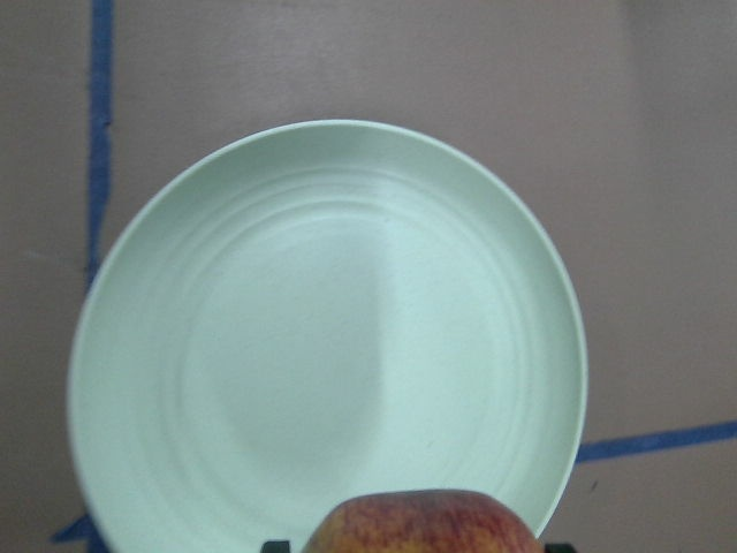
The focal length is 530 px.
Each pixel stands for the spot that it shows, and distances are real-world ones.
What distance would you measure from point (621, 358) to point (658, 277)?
0.054m

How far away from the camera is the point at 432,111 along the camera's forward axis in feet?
0.943

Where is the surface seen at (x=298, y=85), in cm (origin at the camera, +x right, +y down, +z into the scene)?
(-3.6, -9.7, 27.3)

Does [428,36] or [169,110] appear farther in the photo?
[428,36]

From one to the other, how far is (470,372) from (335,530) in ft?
0.468

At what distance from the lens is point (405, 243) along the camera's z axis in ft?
0.880

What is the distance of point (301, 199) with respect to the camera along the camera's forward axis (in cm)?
25.5

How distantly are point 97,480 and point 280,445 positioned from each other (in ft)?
0.247

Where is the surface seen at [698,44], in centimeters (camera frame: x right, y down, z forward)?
(20.7, -14.5, 33.4)

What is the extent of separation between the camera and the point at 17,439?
0.744ft

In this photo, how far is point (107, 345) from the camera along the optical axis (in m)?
0.217

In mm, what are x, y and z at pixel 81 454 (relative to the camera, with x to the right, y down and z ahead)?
(-111, 69, 204)

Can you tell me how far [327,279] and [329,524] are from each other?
0.131 meters

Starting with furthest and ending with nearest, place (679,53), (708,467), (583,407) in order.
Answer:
(679,53) > (708,467) > (583,407)

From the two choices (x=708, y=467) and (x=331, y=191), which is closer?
(x=331, y=191)

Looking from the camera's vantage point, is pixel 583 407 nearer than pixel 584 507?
Yes

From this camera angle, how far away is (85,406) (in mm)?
210

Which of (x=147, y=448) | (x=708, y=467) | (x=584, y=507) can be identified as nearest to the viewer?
(x=147, y=448)

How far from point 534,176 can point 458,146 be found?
47 millimetres

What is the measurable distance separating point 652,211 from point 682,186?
2.8 centimetres

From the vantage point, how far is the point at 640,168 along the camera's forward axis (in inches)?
12.32

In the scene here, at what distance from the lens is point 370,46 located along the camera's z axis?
28.4cm

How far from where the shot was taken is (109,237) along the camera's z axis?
245mm
